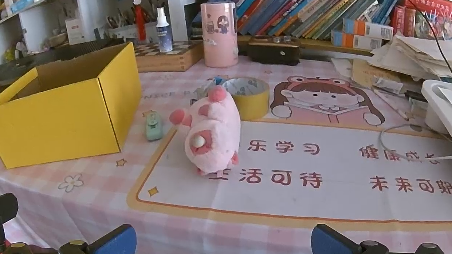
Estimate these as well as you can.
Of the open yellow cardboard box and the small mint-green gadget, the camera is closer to the open yellow cardboard box.
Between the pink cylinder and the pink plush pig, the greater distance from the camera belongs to the pink cylinder.
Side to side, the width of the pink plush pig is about 8.1 cm.
